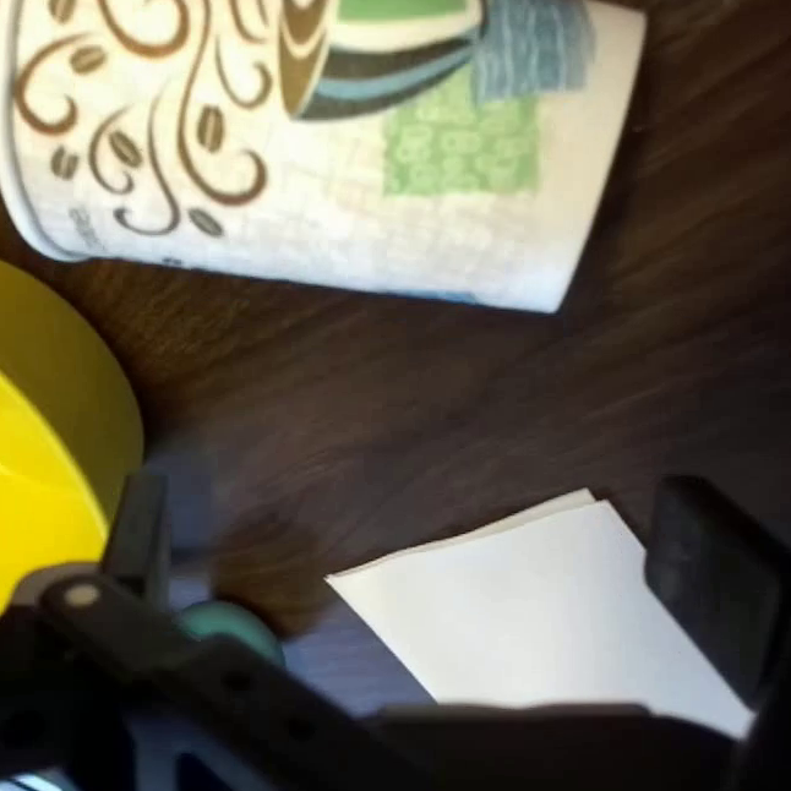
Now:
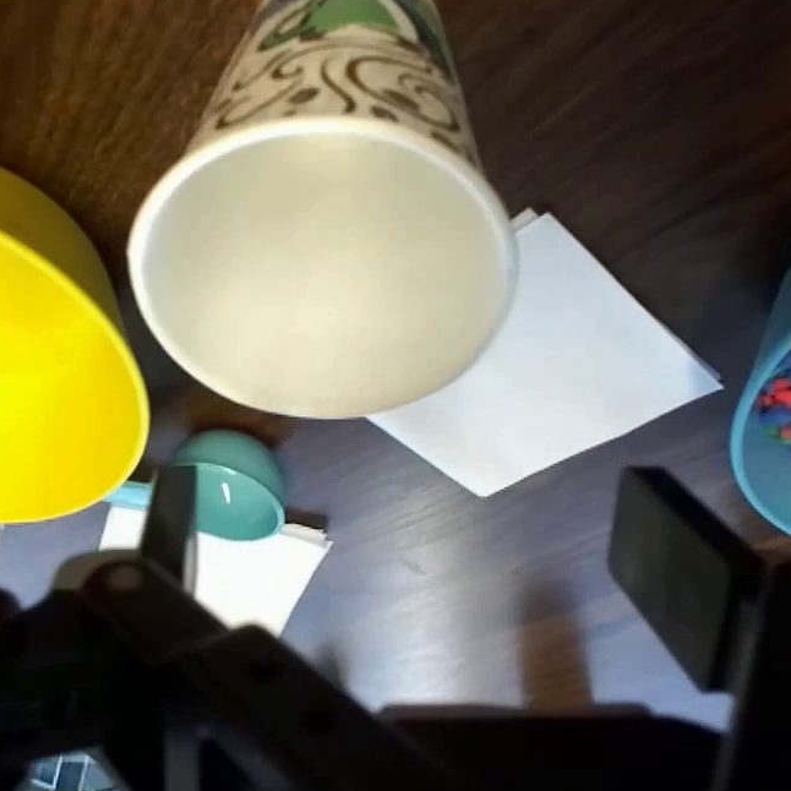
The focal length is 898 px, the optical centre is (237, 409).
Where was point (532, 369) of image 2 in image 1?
[571, 658]
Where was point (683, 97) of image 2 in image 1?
[781, 425]
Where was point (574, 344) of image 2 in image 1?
[623, 650]
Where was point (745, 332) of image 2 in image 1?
out of view
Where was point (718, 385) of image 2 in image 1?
out of view
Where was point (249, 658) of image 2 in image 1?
on the gripper
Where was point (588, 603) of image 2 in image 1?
out of view
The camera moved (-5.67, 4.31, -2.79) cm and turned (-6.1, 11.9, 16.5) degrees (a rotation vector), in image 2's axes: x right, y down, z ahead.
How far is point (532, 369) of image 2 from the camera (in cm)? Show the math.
Match in image 1: (571, 658)
Lens distortion: small
Corrected for the turn = (571, 658) rotated by (6.1, -11.9, -16.5) degrees = (408, 476)
Disparity in x = 408 - 532 = -124 px
Pixels from centre = 408 - 237 = 171 px
Depth = (focal length * move right - pixels from centre * move ahead) / disparity = (898 * (-5.67) - 171 * (-2.79)) / (-124) = (-5091.66 - (-477.09)) / (-124) = -4614.57 / (-124) = 37.2 cm
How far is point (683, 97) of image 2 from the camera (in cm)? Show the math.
Match in image 1: (781, 425)
Lens distortion: small
Corrected for the turn = (781, 425) rotated by (6.1, -11.9, -16.5) degrees = (529, 216)
Disparity in x = 529 - 683 = -154 px
Pixels from centre = 529 - 237 = 292 px
Depth = (focal length * move right - pixels from centre * move ahead) / disparity = (898 * (-5.67) - 292 * (-2.79)) / (-154) = (-5091.66 - (-814.68)) / (-154) = -4276.98 / (-154) = 27.8 cm
